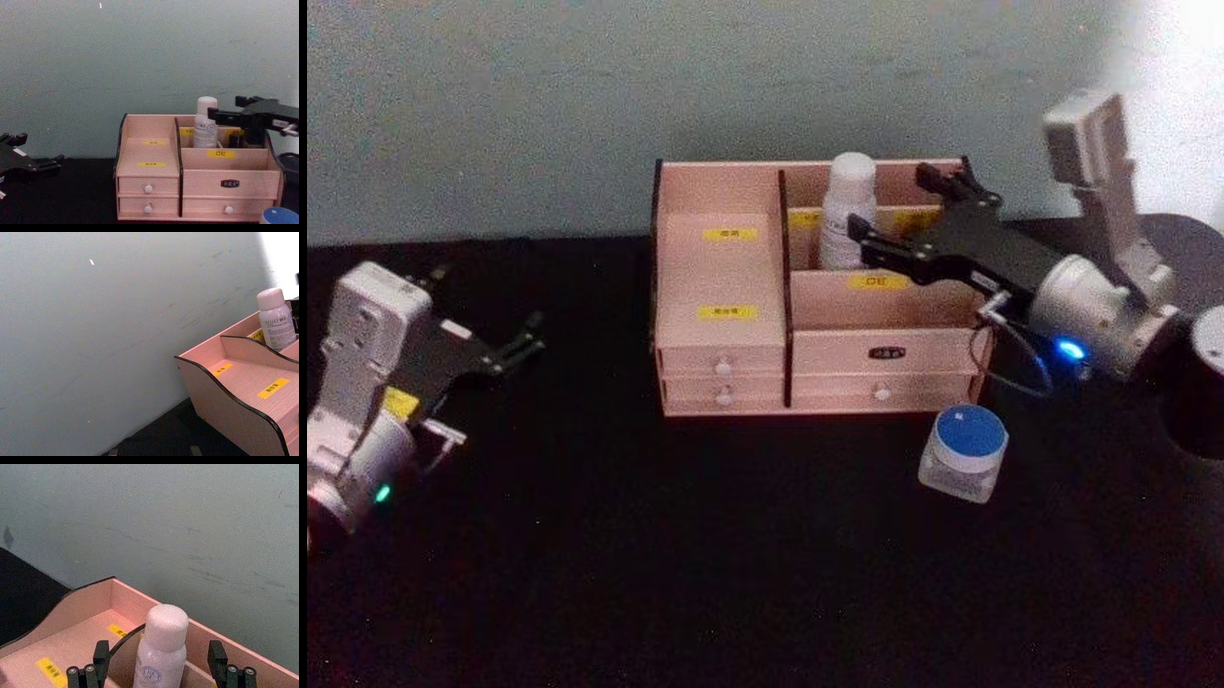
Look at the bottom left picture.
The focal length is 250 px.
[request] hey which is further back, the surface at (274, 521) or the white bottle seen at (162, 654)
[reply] surface at (274, 521)
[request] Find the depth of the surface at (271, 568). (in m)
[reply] 0.311
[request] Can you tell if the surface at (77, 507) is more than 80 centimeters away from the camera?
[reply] no
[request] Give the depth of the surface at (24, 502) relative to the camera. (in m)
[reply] 0.636
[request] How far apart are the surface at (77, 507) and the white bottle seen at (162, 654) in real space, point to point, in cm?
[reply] 40.4
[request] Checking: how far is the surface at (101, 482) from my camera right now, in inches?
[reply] 17.6
